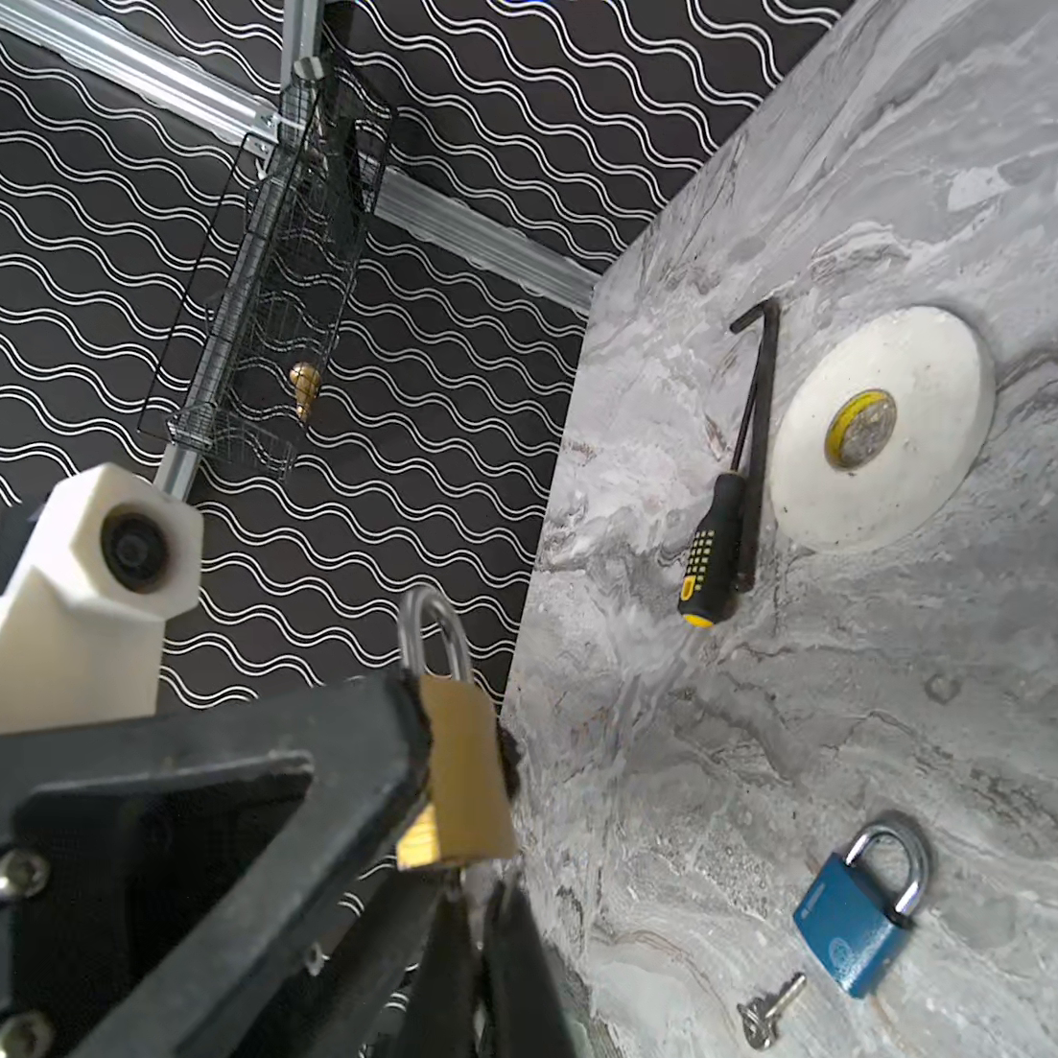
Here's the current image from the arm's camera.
### What's farther from the viewpoint: the blue padlock or the white tape roll?
the white tape roll

### So how far away from us is the screwdriver in this picture? (in mm) A rough figure will do. Don't use digits.
three hundred eighty-nine millimetres

### So how long's the blue padlock? (in mm) A rough figure will do. Don't use digits.
sixty-four millimetres

